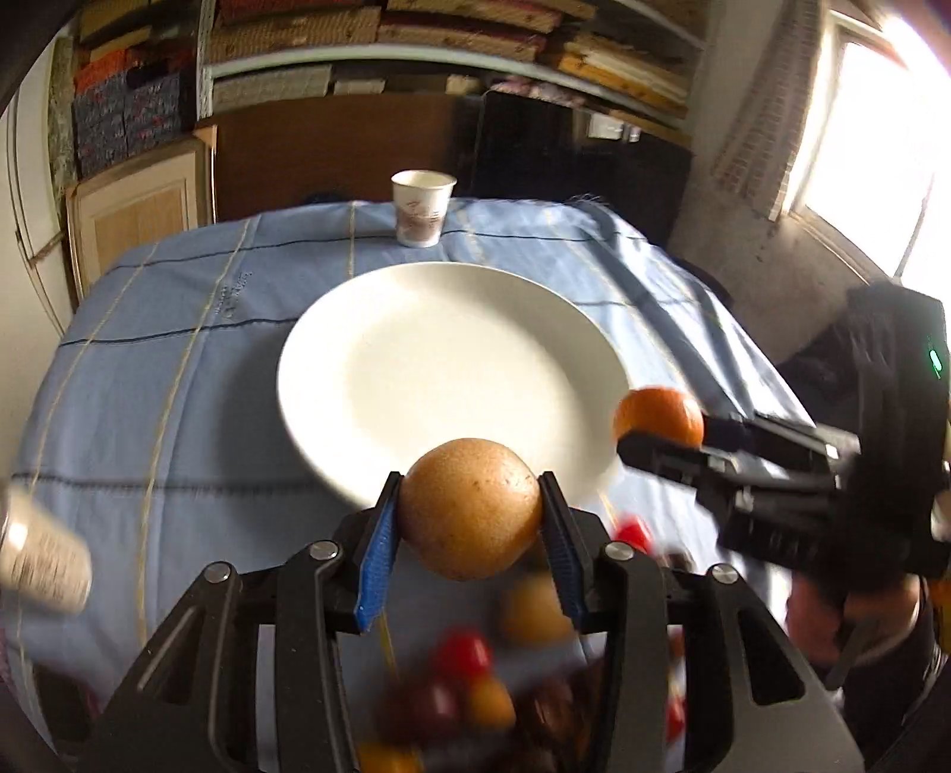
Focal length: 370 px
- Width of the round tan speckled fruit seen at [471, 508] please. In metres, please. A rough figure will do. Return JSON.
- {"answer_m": 0.04}
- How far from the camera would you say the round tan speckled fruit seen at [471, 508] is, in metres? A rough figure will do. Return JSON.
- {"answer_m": 0.09}
